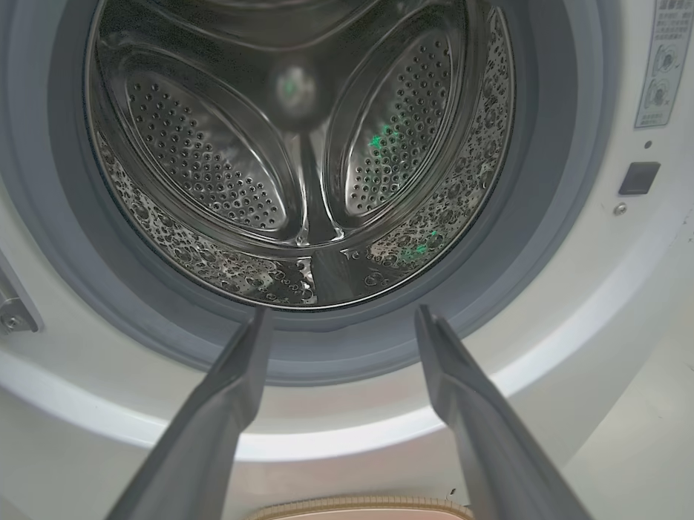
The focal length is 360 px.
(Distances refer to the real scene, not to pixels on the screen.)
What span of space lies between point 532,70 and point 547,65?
0.042 ft

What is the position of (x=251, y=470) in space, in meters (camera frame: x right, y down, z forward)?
(-0.084, 0.186, 0.306)

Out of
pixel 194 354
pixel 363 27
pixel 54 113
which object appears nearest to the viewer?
pixel 54 113

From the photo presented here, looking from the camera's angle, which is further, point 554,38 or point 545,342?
point 545,342

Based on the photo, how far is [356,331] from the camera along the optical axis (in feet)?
0.903

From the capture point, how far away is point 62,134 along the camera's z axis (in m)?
0.174

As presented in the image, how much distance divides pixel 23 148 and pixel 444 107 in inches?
19.35

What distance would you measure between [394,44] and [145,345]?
0.450 metres

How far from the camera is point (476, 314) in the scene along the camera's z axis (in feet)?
0.843

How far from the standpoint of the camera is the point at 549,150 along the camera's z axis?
221mm

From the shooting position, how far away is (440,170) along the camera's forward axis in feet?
1.778

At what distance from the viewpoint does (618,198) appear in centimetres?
22.6

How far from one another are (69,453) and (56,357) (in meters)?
0.090

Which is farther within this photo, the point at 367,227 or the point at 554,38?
the point at 367,227

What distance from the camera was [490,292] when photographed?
250mm

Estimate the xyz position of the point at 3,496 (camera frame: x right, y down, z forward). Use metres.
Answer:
(-0.293, 0.202, 0.275)

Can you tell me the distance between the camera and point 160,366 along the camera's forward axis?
24.5 centimetres

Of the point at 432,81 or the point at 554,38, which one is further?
the point at 432,81

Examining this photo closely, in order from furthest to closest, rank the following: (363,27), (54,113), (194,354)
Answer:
(363,27) → (194,354) → (54,113)

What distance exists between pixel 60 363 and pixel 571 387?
1.295ft

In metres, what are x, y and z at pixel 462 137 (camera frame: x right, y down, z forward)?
(0.159, -0.169, 0.511)

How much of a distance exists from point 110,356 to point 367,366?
0.588ft

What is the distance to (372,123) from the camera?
1.717 feet
